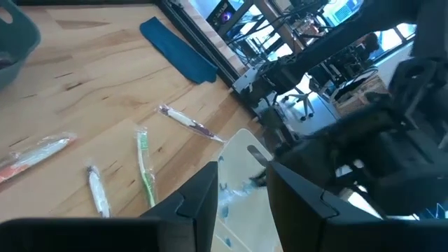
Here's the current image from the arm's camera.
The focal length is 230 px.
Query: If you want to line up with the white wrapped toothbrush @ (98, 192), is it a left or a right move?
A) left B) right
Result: A
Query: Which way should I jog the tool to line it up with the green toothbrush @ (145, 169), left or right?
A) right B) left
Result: B
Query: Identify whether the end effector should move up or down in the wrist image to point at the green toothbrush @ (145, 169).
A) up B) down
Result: B
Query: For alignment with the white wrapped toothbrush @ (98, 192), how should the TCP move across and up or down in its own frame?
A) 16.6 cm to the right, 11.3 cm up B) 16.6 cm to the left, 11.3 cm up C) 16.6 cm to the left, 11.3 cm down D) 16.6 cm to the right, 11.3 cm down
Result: C
